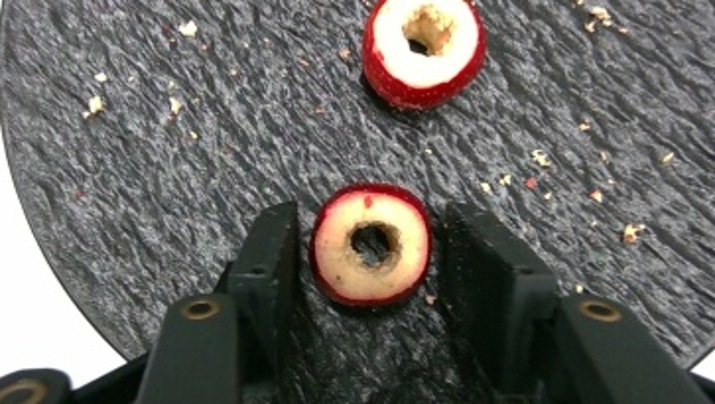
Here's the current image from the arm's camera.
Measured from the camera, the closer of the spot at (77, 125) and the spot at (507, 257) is the spot at (507, 257).
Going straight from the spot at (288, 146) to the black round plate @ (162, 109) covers four centimetres.
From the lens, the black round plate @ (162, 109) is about twelve centimetres away.
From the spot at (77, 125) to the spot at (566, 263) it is fourteen centimetres.
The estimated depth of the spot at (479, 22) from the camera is ten centimetres.
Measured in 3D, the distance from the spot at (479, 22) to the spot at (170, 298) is ten centimetres.
